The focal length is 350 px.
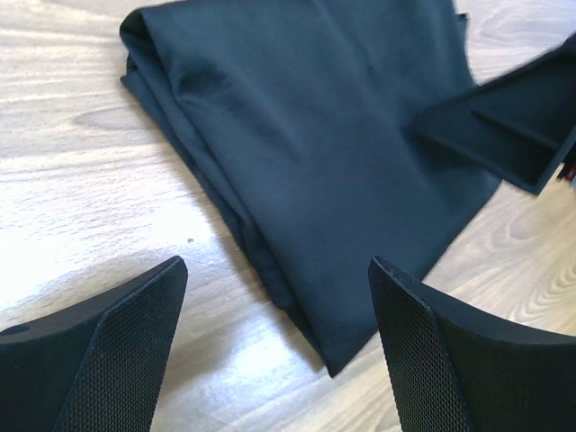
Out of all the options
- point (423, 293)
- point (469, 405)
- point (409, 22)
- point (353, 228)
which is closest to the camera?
point (469, 405)

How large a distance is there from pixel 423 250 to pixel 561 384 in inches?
8.03

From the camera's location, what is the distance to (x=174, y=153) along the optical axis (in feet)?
0.60

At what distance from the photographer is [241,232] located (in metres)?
0.19

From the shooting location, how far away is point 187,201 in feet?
0.60

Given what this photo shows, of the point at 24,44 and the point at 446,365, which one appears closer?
the point at 446,365

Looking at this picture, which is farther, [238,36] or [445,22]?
[445,22]

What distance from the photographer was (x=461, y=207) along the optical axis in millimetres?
267

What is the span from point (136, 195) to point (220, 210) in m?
0.04

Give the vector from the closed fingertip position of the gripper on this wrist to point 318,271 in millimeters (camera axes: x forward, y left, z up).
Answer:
(49, -22, -10)

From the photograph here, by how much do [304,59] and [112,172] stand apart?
0.416 feet

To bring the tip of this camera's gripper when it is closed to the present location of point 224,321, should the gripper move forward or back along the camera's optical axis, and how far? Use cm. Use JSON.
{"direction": "forward", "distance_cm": 3.2}

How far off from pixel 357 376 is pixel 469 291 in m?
0.13

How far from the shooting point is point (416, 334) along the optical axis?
0.10 metres

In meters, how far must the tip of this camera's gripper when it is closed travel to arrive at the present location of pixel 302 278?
0.04

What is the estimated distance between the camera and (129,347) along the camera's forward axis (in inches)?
3.85

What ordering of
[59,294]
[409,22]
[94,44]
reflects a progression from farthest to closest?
1. [409,22]
2. [94,44]
3. [59,294]

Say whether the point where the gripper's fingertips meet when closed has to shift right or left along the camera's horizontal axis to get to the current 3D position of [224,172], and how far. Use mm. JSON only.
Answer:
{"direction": "left", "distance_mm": 27}

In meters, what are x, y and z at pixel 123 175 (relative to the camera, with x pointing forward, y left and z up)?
(0.169, 0.080, 0.021)

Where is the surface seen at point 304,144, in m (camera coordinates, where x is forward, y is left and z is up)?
(0.210, -0.009, 0.045)

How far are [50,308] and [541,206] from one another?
427mm

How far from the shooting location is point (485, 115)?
17.9cm

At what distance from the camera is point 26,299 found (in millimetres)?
142

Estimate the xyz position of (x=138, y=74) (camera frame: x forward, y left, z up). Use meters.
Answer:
(0.167, 0.073, 0.070)

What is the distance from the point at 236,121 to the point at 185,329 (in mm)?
107

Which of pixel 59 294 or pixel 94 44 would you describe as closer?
pixel 59 294

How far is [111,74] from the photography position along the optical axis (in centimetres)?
17.3
